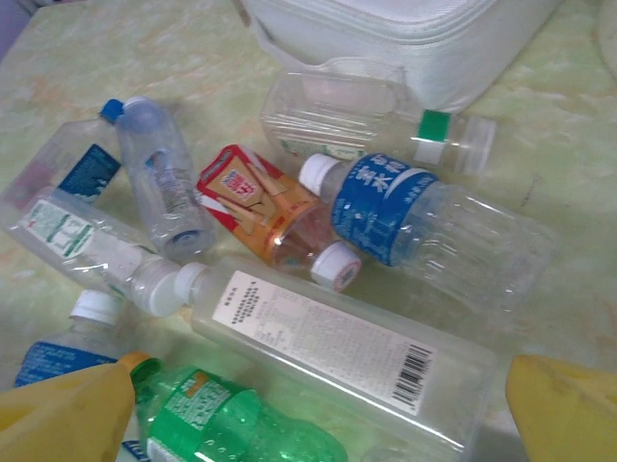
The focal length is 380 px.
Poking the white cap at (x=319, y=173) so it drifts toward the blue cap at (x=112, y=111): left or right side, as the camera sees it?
Right
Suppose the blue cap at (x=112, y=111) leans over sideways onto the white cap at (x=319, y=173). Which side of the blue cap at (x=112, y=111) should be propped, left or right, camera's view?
Right
